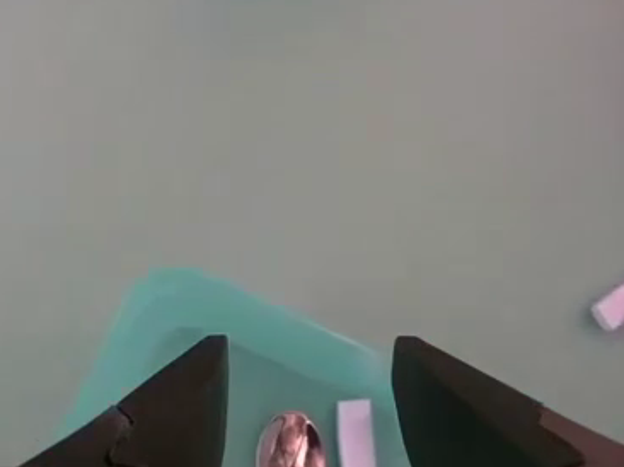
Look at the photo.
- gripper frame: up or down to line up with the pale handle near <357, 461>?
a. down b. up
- a
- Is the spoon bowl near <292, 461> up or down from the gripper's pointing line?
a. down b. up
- a
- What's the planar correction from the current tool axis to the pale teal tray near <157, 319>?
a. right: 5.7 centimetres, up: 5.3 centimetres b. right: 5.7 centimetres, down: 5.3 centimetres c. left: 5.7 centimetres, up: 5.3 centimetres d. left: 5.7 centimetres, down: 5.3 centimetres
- d
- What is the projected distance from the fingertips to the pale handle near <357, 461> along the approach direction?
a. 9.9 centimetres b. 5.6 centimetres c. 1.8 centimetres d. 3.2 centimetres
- a
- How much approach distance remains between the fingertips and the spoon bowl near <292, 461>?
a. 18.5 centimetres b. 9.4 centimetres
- b
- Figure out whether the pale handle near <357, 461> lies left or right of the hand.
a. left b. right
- b
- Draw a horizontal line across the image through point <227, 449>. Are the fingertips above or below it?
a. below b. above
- b
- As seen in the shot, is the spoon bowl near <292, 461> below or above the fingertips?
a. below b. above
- a
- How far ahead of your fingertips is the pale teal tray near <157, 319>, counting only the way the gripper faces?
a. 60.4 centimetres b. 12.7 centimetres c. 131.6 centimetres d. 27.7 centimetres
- b
